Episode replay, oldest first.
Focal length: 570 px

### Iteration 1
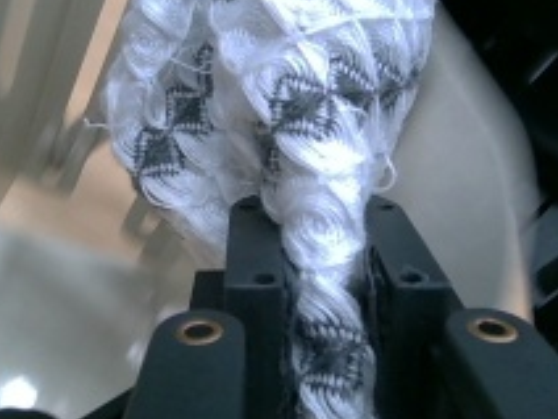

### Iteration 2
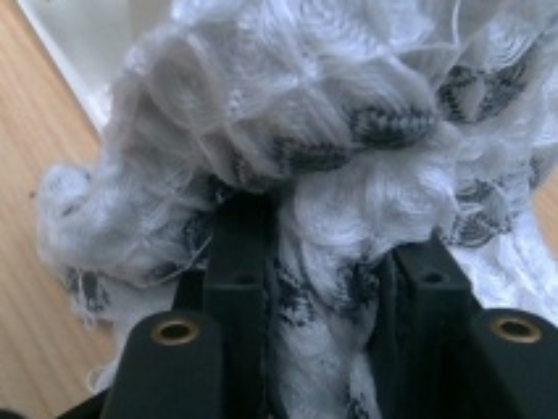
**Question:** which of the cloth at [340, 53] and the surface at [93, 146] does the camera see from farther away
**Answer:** the surface at [93, 146]

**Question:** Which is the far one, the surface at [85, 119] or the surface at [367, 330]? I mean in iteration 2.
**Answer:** the surface at [85, 119]

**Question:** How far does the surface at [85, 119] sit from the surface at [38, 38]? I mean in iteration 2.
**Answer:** 0.027 m

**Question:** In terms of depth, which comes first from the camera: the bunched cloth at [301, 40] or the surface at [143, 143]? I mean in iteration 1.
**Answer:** the bunched cloth at [301, 40]

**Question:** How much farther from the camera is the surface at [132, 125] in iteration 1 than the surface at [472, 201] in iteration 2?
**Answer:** 0.022 m

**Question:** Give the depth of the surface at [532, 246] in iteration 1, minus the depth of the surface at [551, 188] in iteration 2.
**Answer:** 1.596 m

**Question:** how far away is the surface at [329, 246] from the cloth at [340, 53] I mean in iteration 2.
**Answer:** 0.027 m

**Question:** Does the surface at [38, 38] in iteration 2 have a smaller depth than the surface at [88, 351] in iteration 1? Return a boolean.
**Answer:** true

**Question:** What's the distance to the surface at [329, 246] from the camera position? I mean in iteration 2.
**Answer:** 0.082 m

